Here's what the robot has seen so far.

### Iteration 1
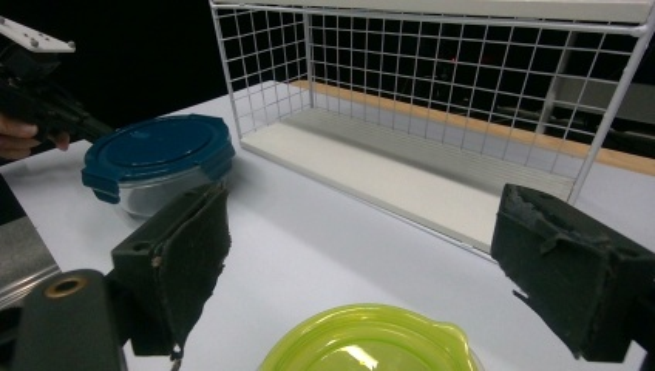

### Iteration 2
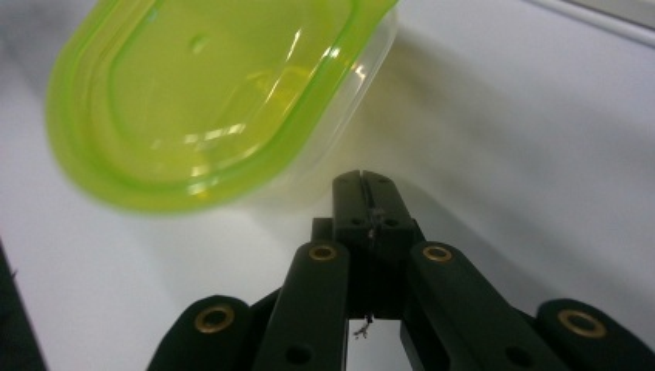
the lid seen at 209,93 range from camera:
6.7 inches
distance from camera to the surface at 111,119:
7.2 inches
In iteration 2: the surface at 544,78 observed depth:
4.9 inches
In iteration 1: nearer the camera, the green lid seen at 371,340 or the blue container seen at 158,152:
The green lid
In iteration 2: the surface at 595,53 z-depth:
4.8 inches
